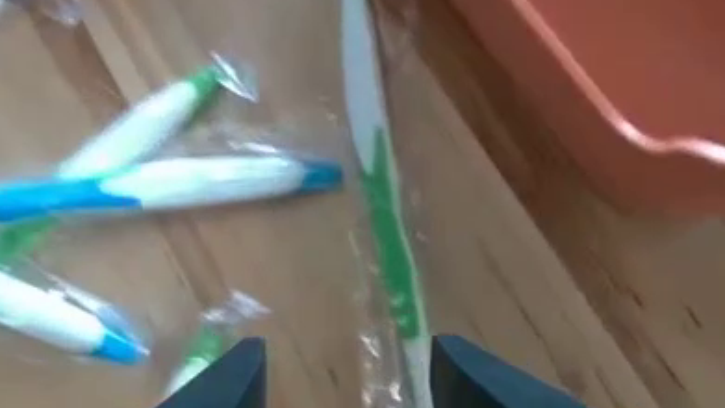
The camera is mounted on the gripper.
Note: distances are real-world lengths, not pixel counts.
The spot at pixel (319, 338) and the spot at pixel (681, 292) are 103 millimetres apart.
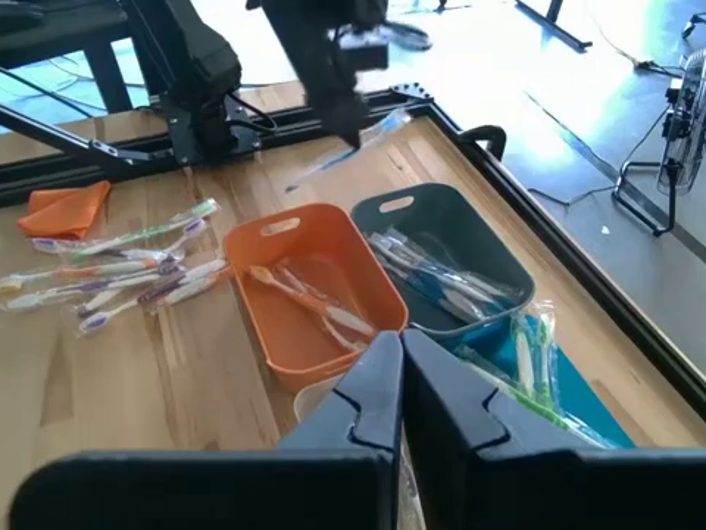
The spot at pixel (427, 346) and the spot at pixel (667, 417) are 519 millimetres apart.
